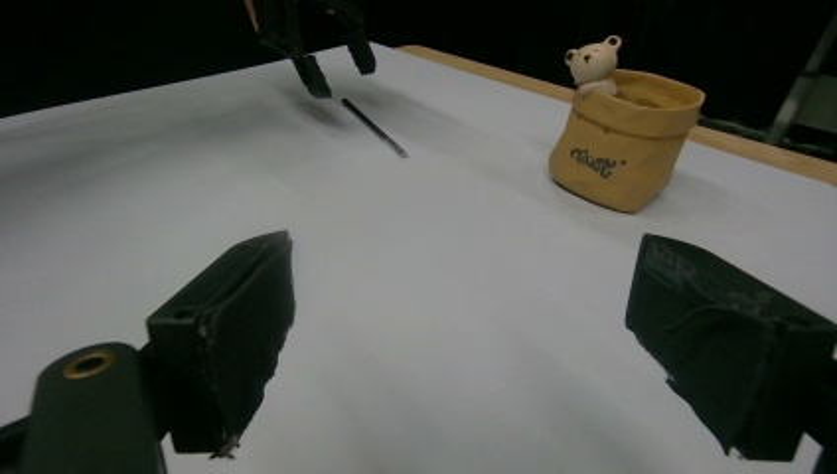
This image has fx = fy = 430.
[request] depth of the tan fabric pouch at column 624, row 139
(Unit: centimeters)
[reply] 27.2
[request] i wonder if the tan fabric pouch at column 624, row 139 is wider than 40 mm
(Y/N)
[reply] Y
